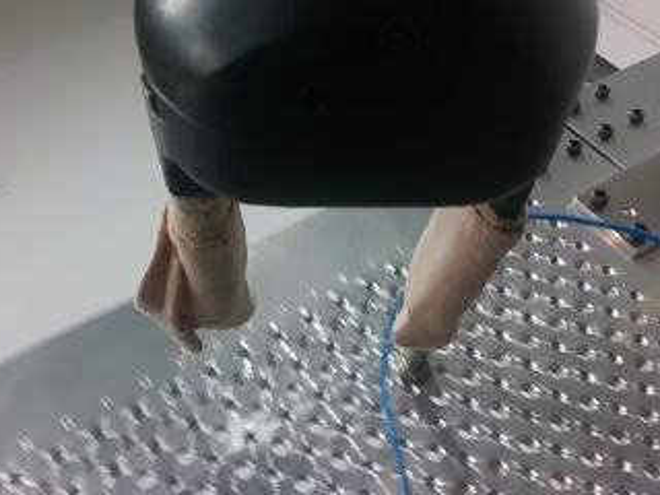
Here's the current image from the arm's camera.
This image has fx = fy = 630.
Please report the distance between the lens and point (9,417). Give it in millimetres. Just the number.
292
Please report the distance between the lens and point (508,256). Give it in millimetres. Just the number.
368
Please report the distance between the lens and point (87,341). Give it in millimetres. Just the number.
319
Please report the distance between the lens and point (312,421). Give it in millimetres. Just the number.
300
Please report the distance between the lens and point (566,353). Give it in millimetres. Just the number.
330
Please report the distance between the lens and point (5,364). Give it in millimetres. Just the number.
309
